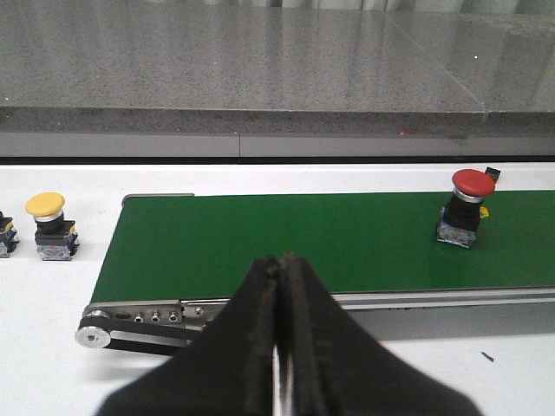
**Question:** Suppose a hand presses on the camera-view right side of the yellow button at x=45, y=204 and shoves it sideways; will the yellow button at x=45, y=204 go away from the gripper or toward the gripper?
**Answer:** away from the gripper

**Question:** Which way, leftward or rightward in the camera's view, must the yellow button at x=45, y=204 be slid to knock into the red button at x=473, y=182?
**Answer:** rightward

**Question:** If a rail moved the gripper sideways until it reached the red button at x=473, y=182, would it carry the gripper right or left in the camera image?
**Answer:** right

